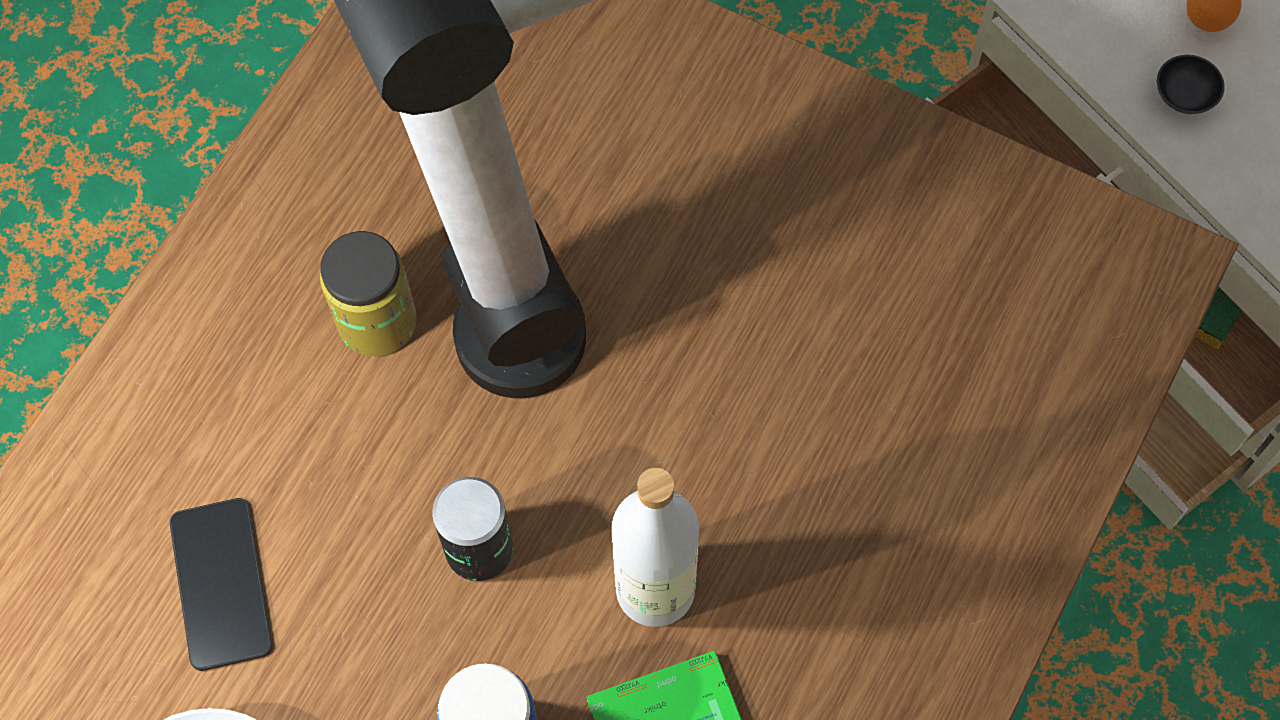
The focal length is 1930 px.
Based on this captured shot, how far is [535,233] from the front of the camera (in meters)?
1.72

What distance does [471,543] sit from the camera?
1747 mm

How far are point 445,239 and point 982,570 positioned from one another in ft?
2.10

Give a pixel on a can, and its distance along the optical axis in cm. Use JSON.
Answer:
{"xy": [473, 528], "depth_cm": 175.0}

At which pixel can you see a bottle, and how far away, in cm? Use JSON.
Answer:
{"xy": [655, 551], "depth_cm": 164.9}

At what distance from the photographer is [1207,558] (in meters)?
2.70

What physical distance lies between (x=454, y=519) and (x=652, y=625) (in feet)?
0.74

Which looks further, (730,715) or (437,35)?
(730,715)

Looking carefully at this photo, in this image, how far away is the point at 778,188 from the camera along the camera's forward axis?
6.624ft

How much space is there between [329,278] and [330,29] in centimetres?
38.7

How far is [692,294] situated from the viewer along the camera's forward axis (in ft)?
6.47

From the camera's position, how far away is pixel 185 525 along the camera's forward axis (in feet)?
6.14

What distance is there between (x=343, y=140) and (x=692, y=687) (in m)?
0.69

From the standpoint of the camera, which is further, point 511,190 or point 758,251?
point 758,251

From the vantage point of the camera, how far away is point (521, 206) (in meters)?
1.64

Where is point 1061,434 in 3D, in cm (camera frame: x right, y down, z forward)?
(41.6, 7.4, 191.1)

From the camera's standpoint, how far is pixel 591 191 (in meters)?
2.02

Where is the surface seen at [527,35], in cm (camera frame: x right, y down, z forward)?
(-12.2, -35.1, 209.4)

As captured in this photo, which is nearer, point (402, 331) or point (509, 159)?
point (509, 159)
